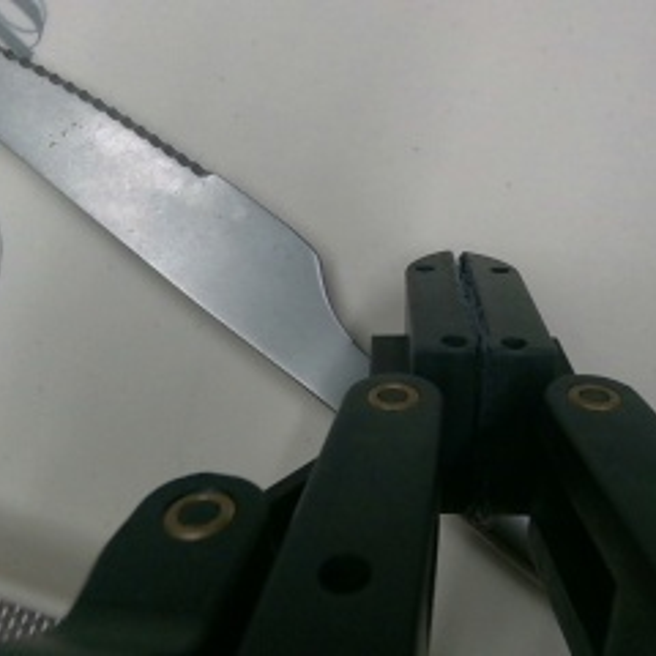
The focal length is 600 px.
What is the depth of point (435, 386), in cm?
8.1
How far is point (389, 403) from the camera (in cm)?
7.4
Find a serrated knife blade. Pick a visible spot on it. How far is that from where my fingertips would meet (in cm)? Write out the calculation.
Where the fingertips would meet: at (441, 302), depth ≈ 10.8 cm
Serrated knife blade: at (233, 255), depth ≈ 11.0 cm
Ahead = object depth - fingertip depth = 11.0 - 10.8 = 0.2 cm
Right of the fingertips ≈ -3.8 cm
Down from the fingertips ≈ -0.9 cm
Distance = √(ahead² + right² + down²) = √(0.2² + (-3.8)² + (-0.9)²) = 3.9 cm
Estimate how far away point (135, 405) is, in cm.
10.7
